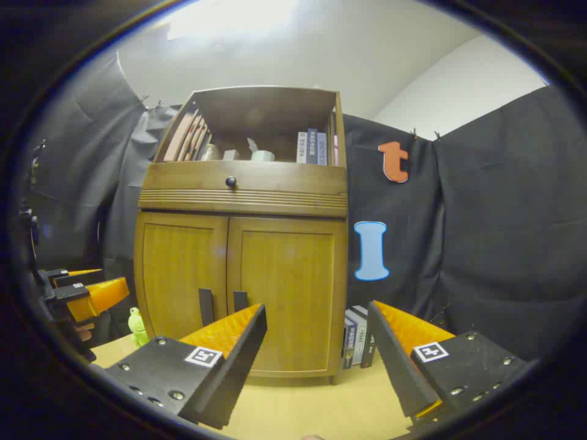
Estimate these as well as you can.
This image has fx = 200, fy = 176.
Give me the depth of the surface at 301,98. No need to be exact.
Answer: about 64 centimeters
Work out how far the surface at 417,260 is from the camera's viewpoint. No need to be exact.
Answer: about 84 centimeters
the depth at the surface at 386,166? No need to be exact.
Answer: about 98 centimeters
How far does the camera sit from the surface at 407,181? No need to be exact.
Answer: about 96 centimeters
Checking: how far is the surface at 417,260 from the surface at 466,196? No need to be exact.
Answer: about 45 centimeters
